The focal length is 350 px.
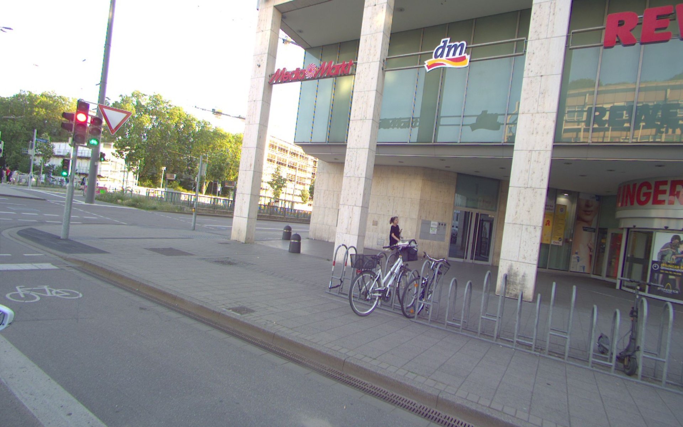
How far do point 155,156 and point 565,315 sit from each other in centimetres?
8312

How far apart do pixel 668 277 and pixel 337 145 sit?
522 inches

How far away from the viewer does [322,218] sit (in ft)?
63.0

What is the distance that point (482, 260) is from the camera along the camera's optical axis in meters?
20.7

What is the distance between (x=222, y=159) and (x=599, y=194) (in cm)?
3476

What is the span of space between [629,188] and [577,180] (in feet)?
6.06

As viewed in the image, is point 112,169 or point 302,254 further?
point 112,169

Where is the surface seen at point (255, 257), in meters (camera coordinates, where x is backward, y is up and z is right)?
(-11.05, -1.04, -2.74)

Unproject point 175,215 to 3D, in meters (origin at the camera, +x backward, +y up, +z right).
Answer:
(-25.17, 0.55, -12.00)

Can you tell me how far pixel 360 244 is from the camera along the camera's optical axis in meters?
11.5

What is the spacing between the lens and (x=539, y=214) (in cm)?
871

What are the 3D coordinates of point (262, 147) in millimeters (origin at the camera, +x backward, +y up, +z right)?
(-14247, 2937, -3258)

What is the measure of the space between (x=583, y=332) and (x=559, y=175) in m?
9.77

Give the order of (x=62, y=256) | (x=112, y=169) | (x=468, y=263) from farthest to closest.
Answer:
(x=112, y=169), (x=468, y=263), (x=62, y=256)

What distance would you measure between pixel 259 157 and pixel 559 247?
17711 mm

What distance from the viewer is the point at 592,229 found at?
720 inches

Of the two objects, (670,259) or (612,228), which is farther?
(612,228)

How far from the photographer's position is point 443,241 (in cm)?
1698

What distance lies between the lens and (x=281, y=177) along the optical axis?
155ft

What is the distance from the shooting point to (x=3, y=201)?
1728cm

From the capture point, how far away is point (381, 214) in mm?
17681

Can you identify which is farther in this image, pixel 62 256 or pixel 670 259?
pixel 670 259

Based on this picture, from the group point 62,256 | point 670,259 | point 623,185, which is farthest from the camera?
point 623,185
